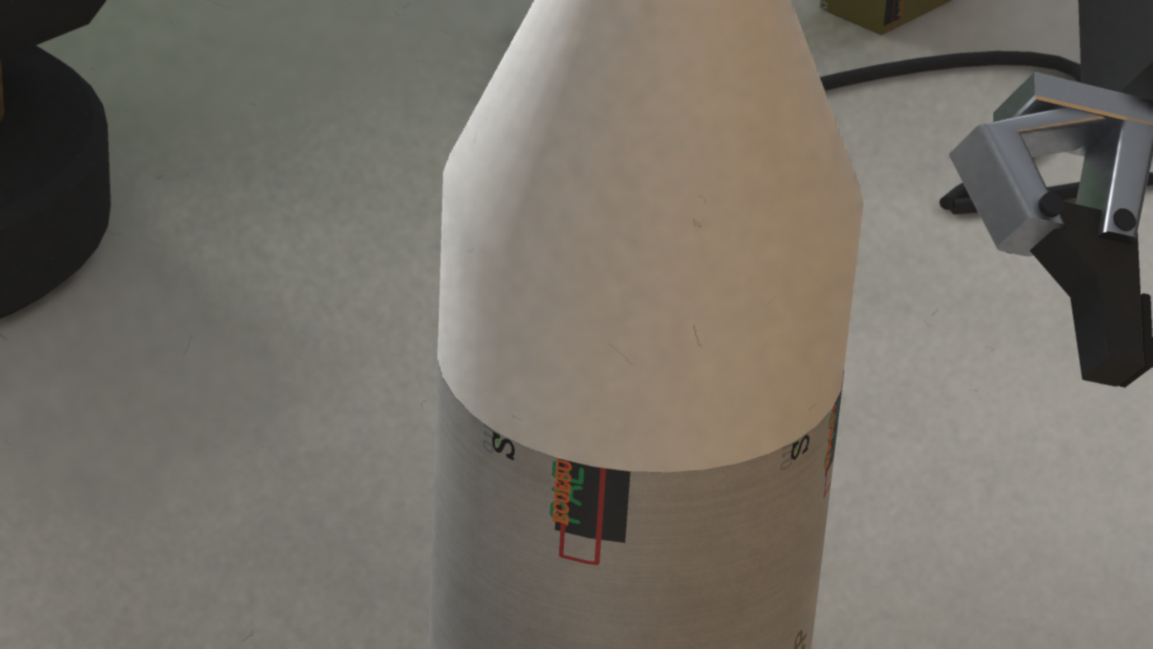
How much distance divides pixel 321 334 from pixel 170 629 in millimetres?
137

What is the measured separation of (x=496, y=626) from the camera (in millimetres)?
549

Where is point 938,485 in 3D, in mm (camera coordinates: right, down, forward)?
(96, 43, 781)

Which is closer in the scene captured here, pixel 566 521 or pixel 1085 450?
pixel 566 521

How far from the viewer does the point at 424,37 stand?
0.99 meters

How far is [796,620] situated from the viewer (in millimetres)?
559

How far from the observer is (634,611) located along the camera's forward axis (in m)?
0.54

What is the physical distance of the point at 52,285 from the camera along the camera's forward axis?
2.732 feet

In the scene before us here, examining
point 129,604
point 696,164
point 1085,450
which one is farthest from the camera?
point 1085,450

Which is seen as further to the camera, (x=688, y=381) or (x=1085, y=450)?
(x=1085, y=450)

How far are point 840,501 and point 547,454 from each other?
26.2cm

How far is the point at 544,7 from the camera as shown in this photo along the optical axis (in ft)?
1.66

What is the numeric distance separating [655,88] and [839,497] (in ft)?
0.98

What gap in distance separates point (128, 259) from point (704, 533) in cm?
36.7

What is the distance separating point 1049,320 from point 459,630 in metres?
0.34

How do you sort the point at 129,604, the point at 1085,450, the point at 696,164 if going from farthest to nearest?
the point at 1085,450 > the point at 129,604 > the point at 696,164

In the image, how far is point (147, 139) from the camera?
91.8cm

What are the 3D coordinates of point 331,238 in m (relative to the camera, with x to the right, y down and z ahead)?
(-0.073, -0.025, 0.873)

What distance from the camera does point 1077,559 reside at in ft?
2.48

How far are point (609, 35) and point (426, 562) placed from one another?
273 mm

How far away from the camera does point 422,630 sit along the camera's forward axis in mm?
718

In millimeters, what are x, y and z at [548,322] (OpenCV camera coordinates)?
(-5, 0, 508)

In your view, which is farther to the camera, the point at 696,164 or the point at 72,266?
the point at 72,266
